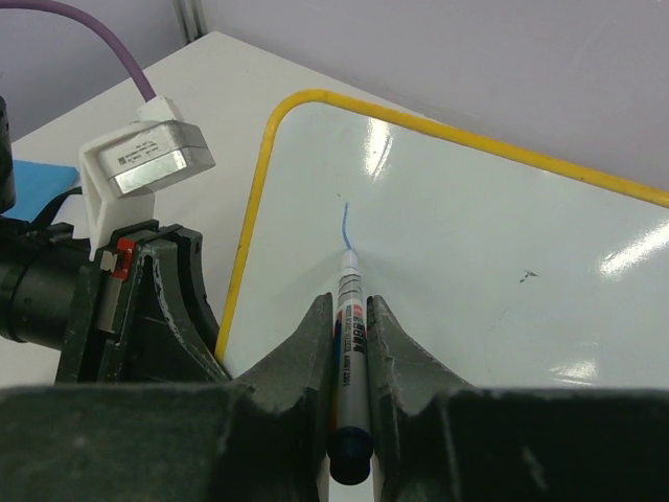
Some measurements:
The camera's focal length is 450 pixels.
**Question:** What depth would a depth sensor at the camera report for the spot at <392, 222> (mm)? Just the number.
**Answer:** 203

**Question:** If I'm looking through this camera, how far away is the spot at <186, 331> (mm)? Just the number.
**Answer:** 229

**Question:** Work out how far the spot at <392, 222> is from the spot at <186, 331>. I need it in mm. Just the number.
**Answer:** 116

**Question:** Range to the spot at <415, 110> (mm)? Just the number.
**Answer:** 618

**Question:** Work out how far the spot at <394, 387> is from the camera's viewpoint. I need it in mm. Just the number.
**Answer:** 74

